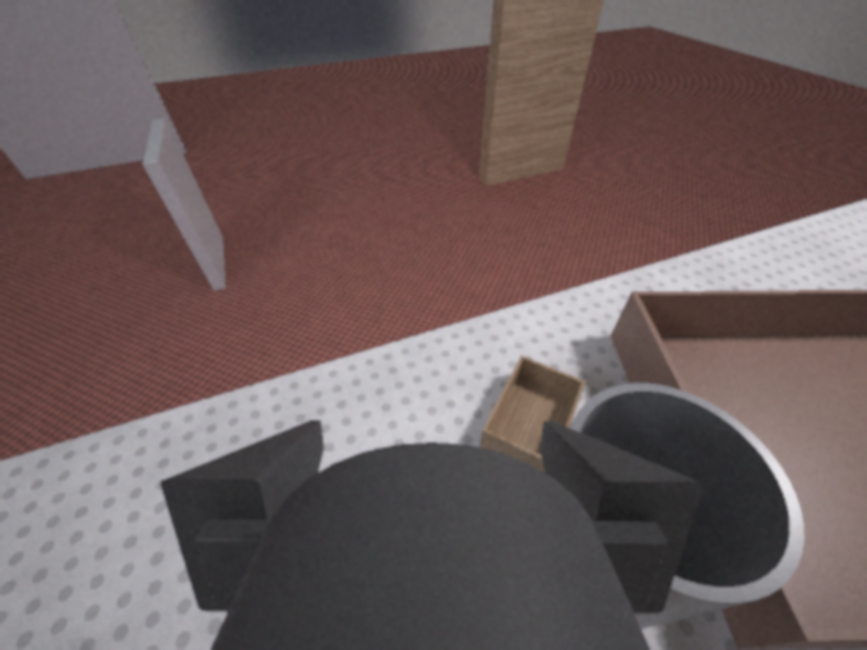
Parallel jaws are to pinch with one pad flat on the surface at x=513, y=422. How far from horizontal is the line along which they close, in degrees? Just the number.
90
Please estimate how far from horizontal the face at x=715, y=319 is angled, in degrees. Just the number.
90
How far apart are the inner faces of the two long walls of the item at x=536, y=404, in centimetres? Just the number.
4.8
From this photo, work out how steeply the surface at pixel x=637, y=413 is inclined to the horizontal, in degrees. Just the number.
90
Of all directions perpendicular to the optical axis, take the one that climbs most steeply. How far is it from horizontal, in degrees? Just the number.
42
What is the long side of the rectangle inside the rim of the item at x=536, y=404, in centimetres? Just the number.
7.2
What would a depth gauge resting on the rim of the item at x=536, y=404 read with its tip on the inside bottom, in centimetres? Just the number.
2.3
